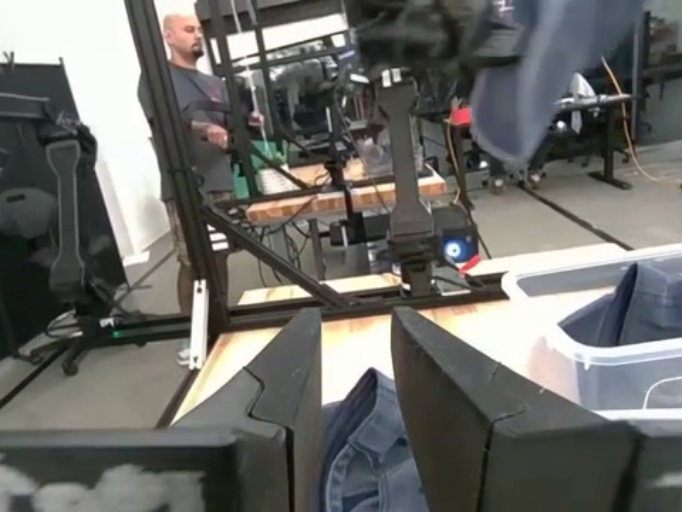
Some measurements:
Of the spot at x=348, y=182 and the spot at x=337, y=433, the one in front from the camera's view is the spot at x=337, y=433.
The vector from the spot at x=370, y=174 to the spot at x=472, y=280 has a length of 48 inches.
The distance between the lens and the spot at x=328, y=398 is 24 inches.
Weighing the spot at x=13, y=59 against the spot at x=472, y=280 for camera distance, the nearer is the spot at x=472, y=280.
The straight-line distance between the spot at x=328, y=398 and the spot at x=507, y=130 is 15 inches.
The distance from the spot at x=337, y=433 to the spot at x=13, y=59 is 142 inches.
Relative to the camera, the spot at x=507, y=130 sits at a depth of 17 inches.
Looking through the camera, the spot at x=370, y=174 is about 79 inches away.
